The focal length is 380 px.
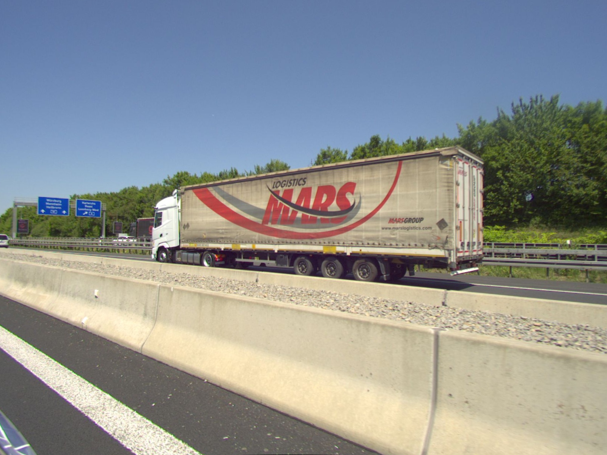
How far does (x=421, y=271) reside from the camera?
1125 centimetres

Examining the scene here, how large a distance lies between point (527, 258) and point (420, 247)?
8.79 ft

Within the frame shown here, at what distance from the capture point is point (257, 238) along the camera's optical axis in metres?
15.4

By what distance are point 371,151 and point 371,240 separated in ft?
134

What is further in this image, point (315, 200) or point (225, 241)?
point (225, 241)

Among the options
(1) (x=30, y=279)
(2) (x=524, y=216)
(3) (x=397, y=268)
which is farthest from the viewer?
(3) (x=397, y=268)

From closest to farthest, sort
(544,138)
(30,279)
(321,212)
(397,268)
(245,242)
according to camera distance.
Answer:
(30,279) → (397,268) → (321,212) → (245,242) → (544,138)

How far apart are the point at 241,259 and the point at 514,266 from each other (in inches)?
398

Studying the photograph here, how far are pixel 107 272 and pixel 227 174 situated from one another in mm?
62136

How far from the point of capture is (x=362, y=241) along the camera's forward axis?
12333mm

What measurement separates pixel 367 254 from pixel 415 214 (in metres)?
2.01

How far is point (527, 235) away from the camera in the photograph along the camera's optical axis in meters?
9.49

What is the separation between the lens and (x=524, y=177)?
9.53 m

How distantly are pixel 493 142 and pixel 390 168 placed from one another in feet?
106

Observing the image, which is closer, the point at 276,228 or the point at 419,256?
the point at 419,256

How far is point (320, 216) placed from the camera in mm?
13439

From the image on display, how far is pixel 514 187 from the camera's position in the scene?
9644mm

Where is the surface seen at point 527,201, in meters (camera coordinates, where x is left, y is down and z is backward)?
(-5.51, -0.61, -9.50)

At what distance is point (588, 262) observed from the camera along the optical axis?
47.5 feet

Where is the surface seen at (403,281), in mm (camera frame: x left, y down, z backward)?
(-2997, 1560, -11430)

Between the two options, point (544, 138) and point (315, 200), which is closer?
point (315, 200)

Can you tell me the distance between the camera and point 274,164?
62.6m

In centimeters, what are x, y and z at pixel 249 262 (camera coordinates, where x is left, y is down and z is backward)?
(236, 146, -1627)
